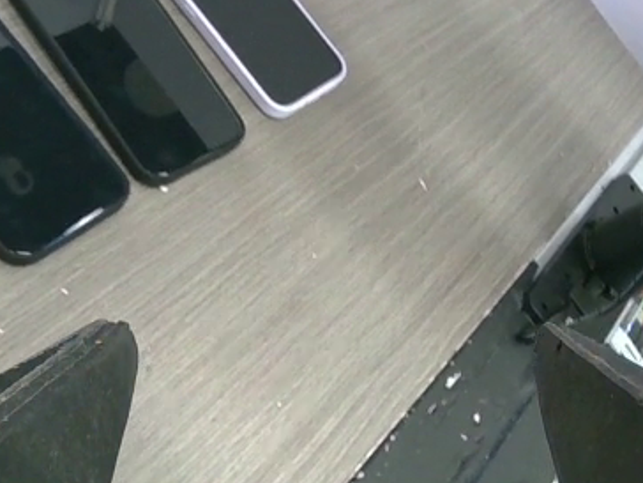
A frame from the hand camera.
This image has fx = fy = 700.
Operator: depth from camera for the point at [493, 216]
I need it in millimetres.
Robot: 509 mm.
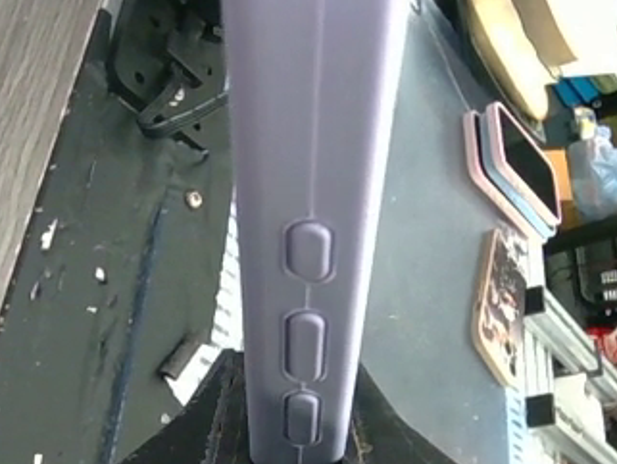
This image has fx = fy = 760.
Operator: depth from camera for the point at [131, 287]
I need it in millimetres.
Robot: 341 mm.
